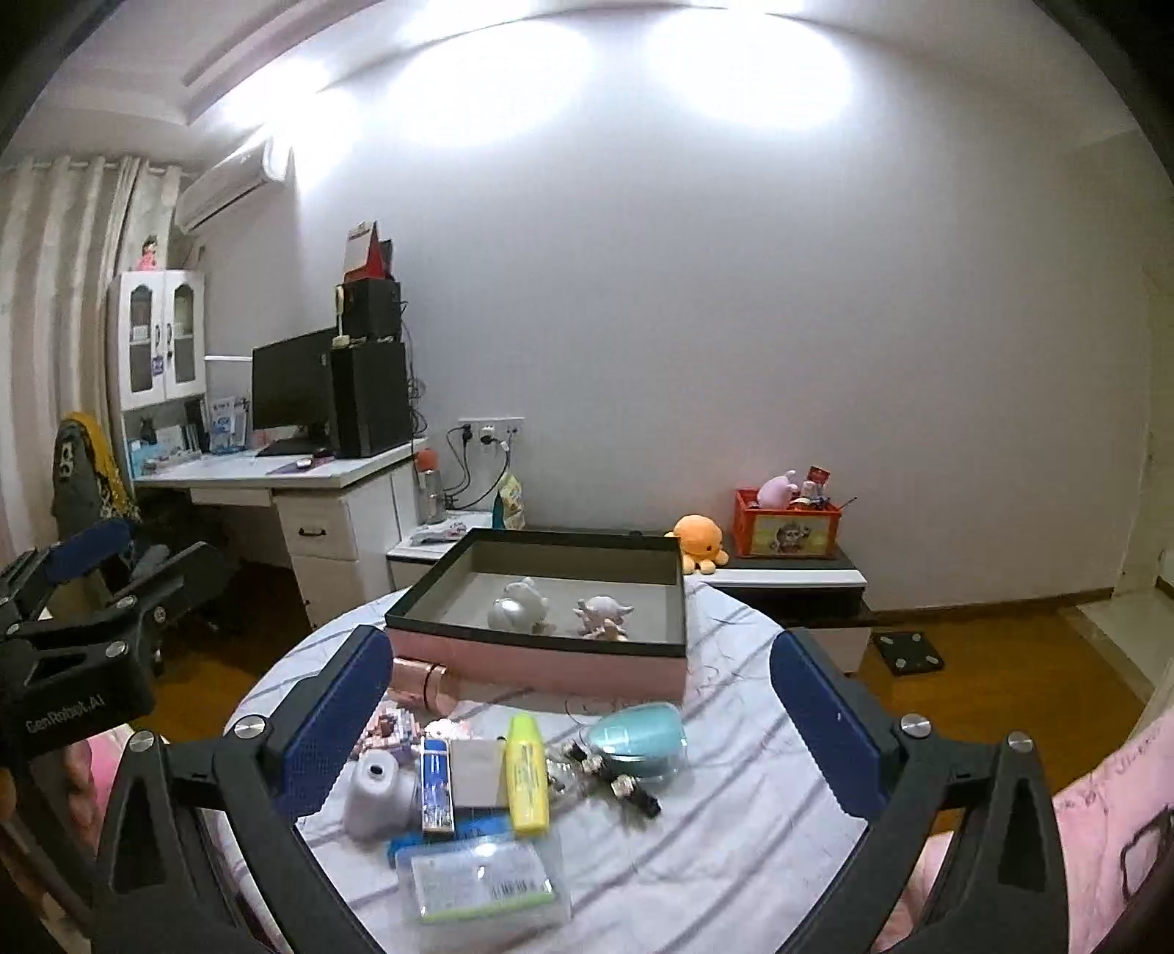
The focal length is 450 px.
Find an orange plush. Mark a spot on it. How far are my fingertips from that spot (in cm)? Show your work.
Where the fingertips would meet: at (581, 628), depth ≈ 12.9 cm
Orange plush: at (698, 540), depth ≈ 122.8 cm
Forward = object depth - fingertip depth = 122.8 - 12.9 = 109.9 cm
Right of the fingertips ≈ 33.2 cm
Down from the fingertips ≈ 6.7 cm
Total distance = √(forward² + right² + down²) = √(109.9² + 33.2² + 6.7²) = 115.0 cm
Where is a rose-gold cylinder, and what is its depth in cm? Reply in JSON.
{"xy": [419, 683], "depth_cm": 33.1}
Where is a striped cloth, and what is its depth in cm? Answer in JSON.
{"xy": [734, 823], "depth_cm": 22.5}
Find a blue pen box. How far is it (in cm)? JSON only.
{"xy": [437, 789], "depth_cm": 23.1}
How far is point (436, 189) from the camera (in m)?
1.305
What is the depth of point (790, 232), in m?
1.173
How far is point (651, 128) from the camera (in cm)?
112.9
